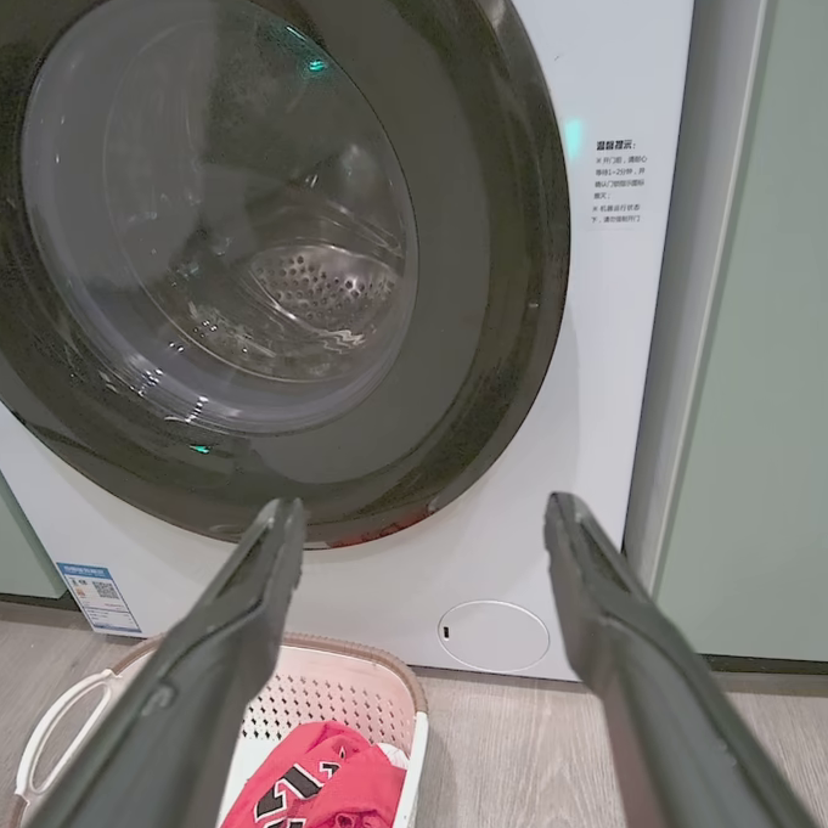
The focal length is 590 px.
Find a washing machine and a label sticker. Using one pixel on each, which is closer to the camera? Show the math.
Washing machine: pixel (265, 206), depth ≈ 42.6 cm
Label sticker: pixel (617, 159), depth ≈ 35.0 cm
Compare the depths: 35.0 < 42.6
Answer: label sticker
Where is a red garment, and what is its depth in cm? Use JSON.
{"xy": [314, 807], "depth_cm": 45.1}
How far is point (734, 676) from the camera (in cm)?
65.1
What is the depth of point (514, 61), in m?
0.295
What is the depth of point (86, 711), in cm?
50.4
